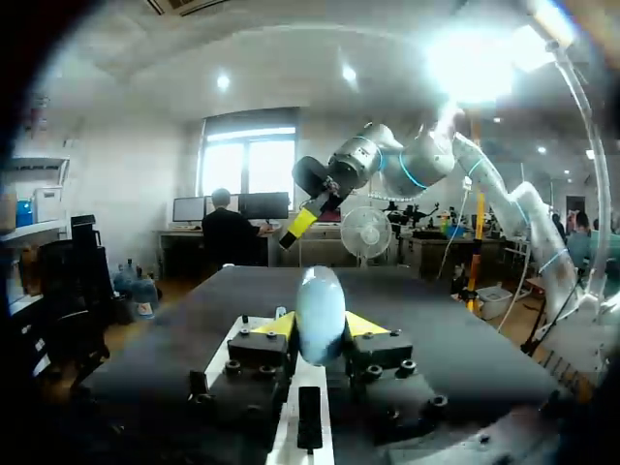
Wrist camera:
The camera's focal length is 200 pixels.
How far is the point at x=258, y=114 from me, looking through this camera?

2.61 m

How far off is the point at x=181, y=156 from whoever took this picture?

2.55 m

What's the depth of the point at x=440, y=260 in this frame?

1.42 m

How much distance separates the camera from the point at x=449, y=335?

0.27 m

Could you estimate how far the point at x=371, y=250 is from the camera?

1.23 m

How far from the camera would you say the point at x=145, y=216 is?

1.91 m

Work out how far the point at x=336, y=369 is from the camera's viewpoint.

0.23 m

